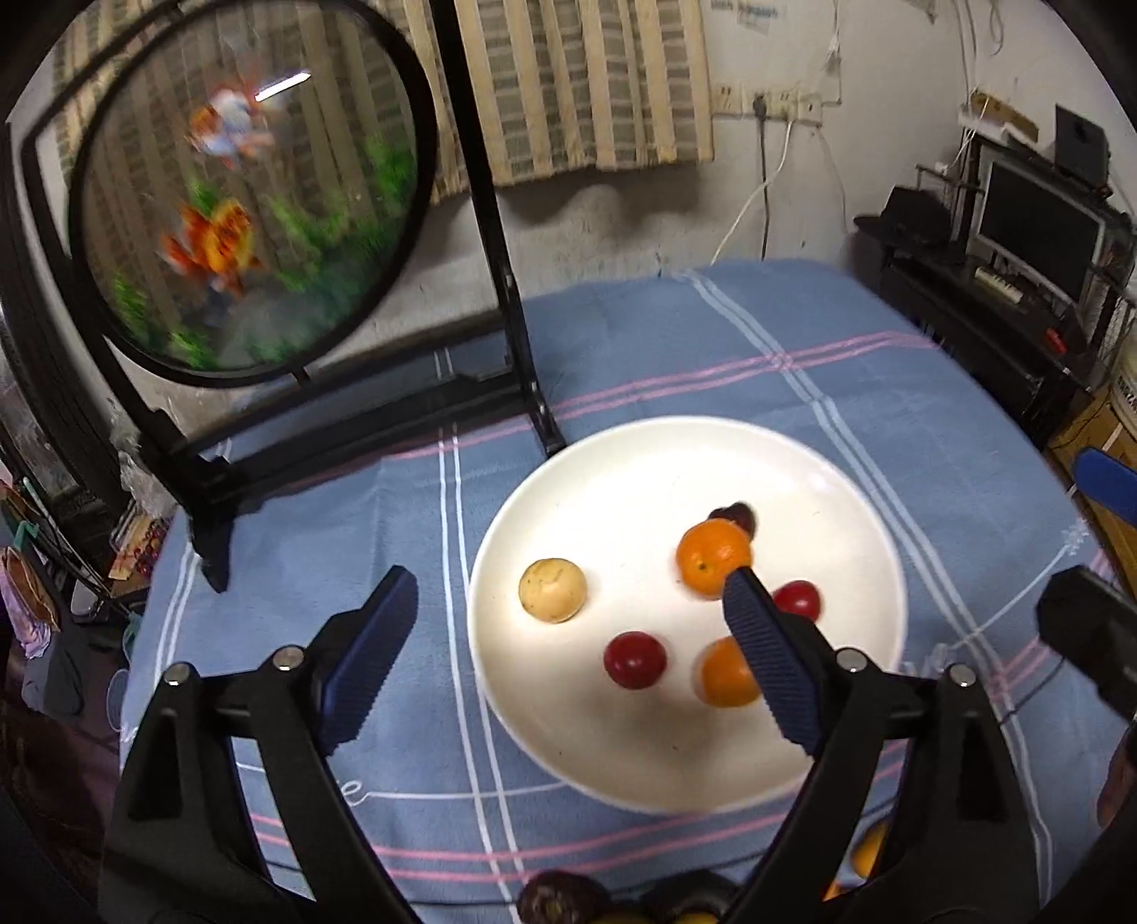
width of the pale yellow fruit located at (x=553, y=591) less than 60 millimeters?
Yes

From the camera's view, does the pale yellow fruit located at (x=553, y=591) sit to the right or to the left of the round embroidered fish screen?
right

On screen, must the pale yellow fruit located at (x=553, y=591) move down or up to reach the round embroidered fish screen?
up

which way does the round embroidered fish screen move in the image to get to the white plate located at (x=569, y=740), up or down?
down

